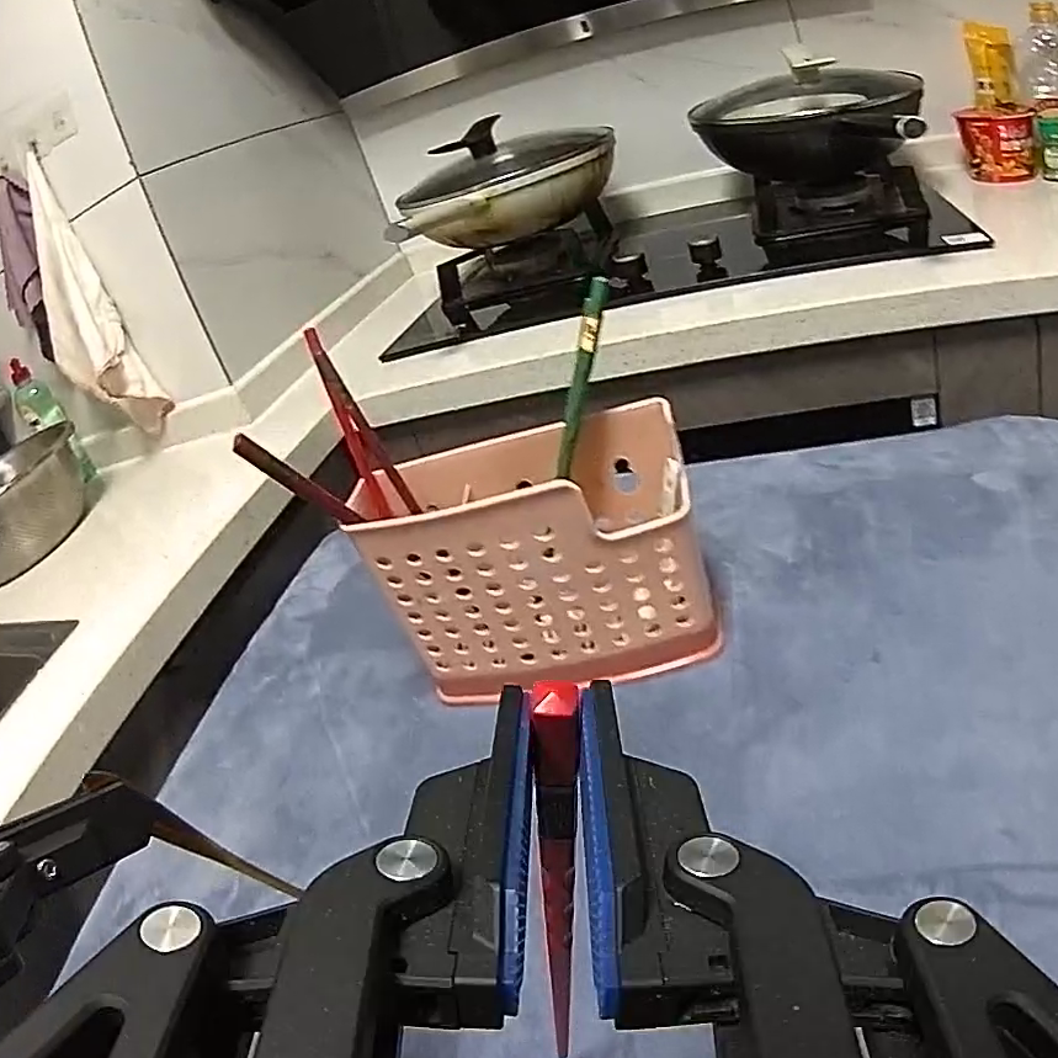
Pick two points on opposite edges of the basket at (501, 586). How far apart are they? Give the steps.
Actual span ≈ 18.0 cm
Opposite edges: (389, 604), (691, 525)
Apparent span = √((691 - 389)² + (604 - 525)²) = 312 px
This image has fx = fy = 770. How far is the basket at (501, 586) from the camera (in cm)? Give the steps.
Depth = focal length × actual span / apparent span = 770 × 18.0 / 312 = 44.4 cm
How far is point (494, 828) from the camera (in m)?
0.087
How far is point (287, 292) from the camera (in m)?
1.040
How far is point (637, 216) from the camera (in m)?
1.223
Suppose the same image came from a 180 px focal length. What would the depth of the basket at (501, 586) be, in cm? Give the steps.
Depth = focal length × actual span / apparent span = 180 × 18.0 / 312 = 10.4 cm
